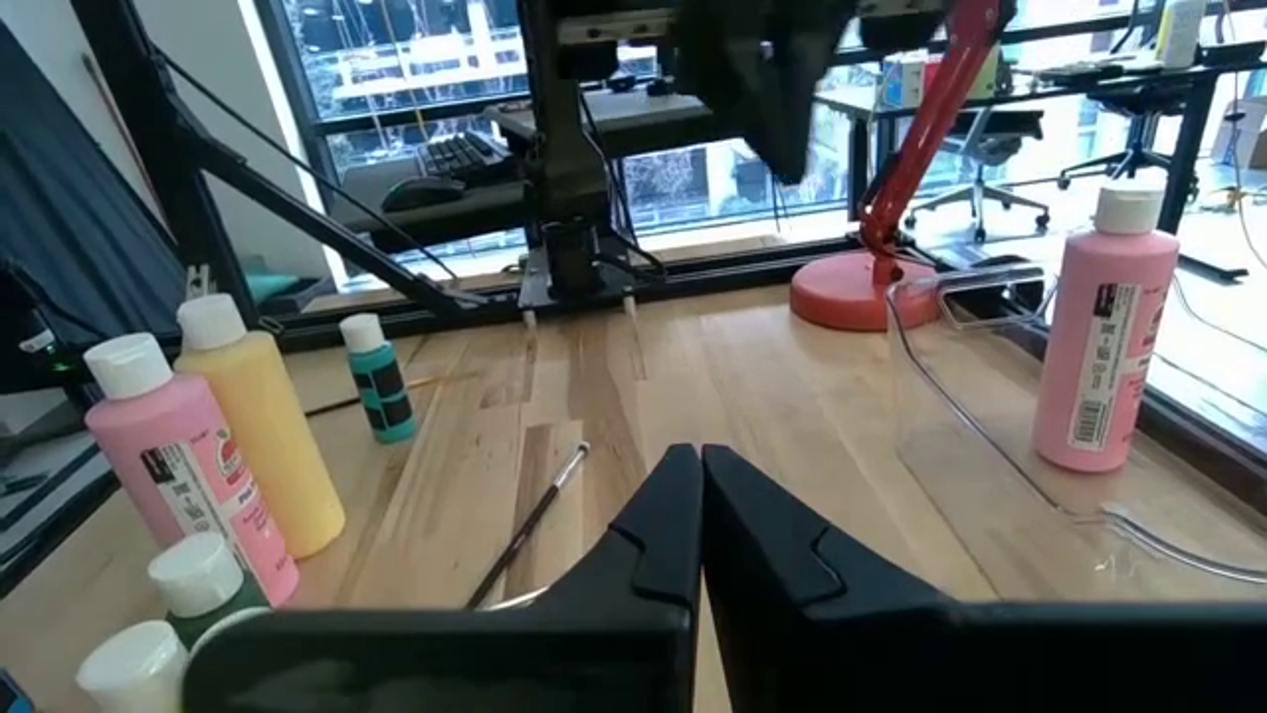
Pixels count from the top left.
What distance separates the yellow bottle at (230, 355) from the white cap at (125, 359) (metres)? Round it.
It's about 0.05 metres.
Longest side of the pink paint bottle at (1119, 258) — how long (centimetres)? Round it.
around 17 centimetres
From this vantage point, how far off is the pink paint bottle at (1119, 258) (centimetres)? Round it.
It's about 32 centimetres away.
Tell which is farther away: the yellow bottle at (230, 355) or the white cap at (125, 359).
I think the yellow bottle.
